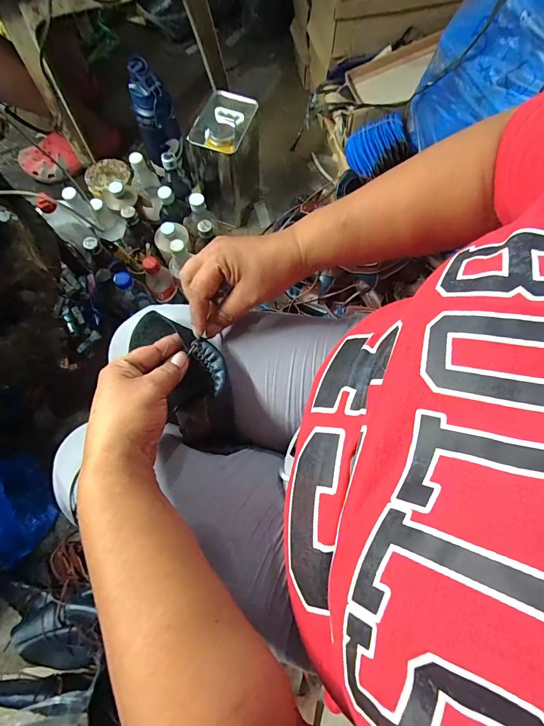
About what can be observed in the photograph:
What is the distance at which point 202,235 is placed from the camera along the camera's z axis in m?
0.733

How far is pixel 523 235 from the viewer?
0.565 ft

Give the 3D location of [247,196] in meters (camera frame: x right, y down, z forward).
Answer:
(-0.064, -0.443, 0.944)

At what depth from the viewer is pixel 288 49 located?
107.8 cm

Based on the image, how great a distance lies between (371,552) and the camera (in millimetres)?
158

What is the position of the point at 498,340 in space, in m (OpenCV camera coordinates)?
(0.101, -0.010, 0.159)

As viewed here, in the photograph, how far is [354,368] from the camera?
252 mm

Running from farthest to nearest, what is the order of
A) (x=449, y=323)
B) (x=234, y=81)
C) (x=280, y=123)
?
(x=234, y=81)
(x=280, y=123)
(x=449, y=323)

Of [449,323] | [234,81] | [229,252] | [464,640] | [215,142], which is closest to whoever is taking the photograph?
[464,640]

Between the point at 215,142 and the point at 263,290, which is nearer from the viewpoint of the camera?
the point at 263,290

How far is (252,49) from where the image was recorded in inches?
43.22

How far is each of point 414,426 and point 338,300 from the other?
600mm

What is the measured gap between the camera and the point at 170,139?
0.789 m

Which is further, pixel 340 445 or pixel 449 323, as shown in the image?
pixel 340 445

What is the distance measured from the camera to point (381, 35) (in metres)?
0.805

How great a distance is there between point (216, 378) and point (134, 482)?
0.402 ft

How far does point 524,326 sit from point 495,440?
5.1 cm

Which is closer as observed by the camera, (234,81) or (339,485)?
(339,485)

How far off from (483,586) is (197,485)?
0.242 meters

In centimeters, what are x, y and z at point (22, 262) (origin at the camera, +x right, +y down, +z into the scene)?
(-36.6, -14.7, 52.0)

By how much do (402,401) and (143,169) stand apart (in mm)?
831

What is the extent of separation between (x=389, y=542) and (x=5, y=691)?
32.72 inches

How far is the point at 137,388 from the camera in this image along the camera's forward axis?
270 mm
